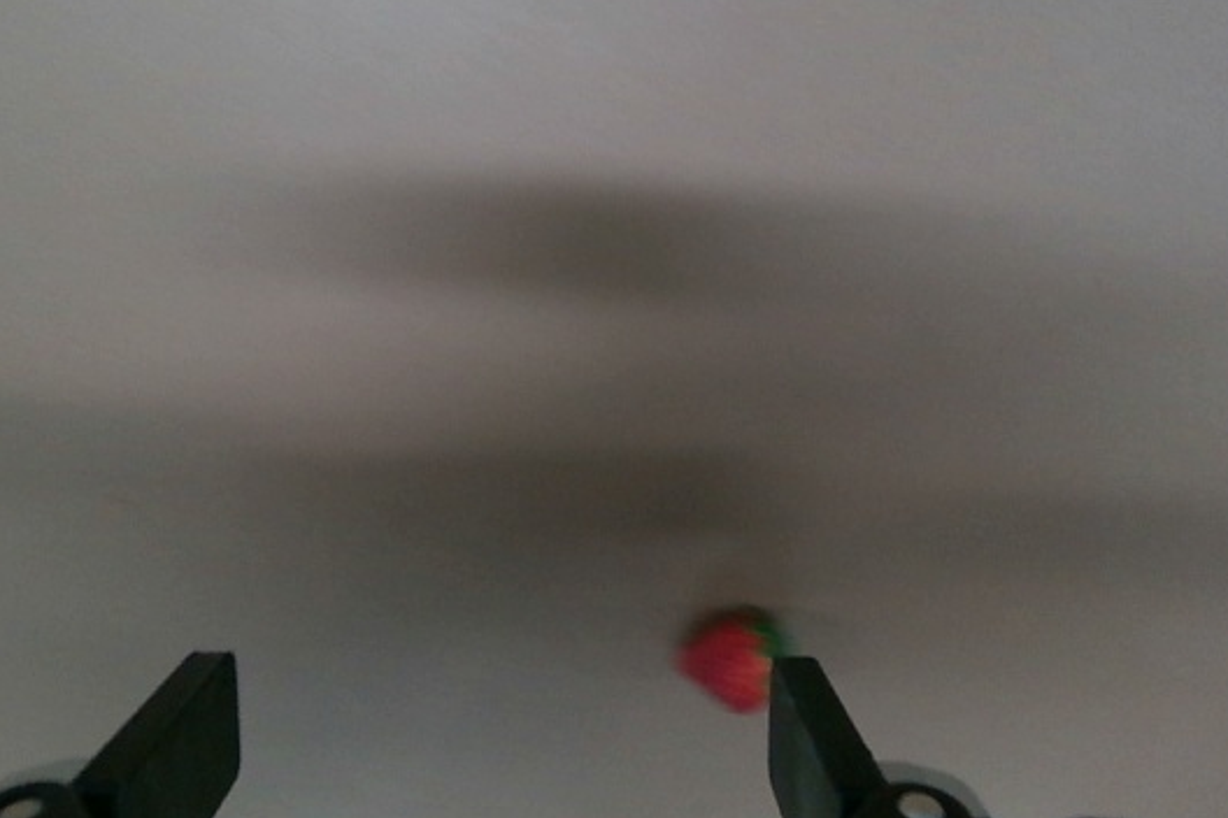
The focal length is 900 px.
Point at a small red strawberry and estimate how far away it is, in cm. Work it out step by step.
Position in the image: (729, 649)
Endpoints: (710, 691), (768, 615)
Size in the image = √((768 − 710)² + (691 − 615)²) = 96 px
True size ≈ 3.3 cm
Depth = focal length × true size ÷ size in the image = 900 × 3.3 ÷ 96 = 30.9 cm
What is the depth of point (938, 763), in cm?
33.4
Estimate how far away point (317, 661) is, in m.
0.309
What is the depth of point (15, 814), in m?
0.102
